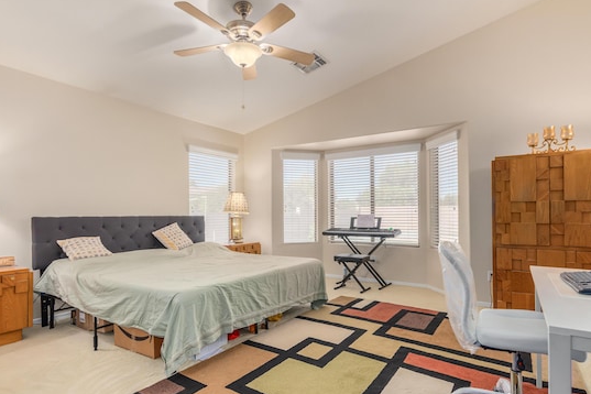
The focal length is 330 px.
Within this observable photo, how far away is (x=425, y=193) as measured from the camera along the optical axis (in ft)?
16.0

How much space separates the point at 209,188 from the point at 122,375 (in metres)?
3.32

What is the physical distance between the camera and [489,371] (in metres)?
2.22

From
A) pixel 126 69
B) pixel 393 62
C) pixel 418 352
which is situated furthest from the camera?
pixel 393 62

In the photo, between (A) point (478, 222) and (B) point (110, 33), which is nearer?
(B) point (110, 33)

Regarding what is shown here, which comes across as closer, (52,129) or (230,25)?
(230,25)

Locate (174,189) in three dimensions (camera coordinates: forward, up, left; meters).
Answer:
(4.75, 0.09, 1.72)

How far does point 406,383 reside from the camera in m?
2.10

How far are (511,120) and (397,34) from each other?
1.58 metres

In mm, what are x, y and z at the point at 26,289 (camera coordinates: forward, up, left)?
(2975, -835, 2392)

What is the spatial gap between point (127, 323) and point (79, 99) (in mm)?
2691

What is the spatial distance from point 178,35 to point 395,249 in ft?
13.1

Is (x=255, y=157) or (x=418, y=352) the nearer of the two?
(x=418, y=352)

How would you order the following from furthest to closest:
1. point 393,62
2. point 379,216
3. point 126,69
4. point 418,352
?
point 379,216, point 393,62, point 126,69, point 418,352

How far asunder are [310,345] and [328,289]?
2027 millimetres

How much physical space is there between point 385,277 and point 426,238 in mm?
906

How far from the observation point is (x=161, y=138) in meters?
4.61

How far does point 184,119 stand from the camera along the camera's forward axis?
195 inches

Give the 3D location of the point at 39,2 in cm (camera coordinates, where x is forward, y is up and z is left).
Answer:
(257, 145, 191)

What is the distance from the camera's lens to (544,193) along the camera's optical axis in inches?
119

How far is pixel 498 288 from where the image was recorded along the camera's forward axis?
126 inches

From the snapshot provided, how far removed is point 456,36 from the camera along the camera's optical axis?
12.9 feet

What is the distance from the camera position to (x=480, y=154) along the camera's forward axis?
3758mm
